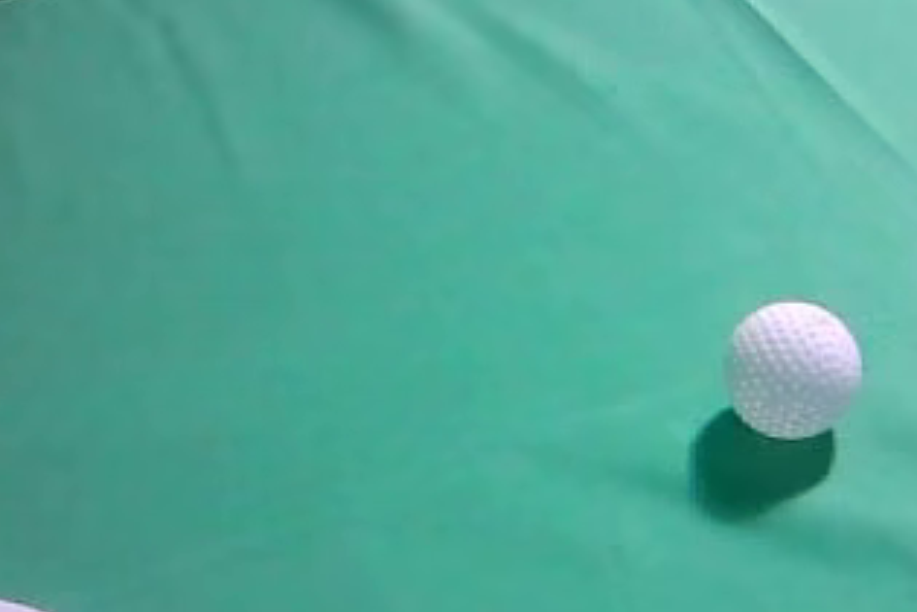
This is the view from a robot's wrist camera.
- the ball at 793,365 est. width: 4 cm
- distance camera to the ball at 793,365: 40 cm
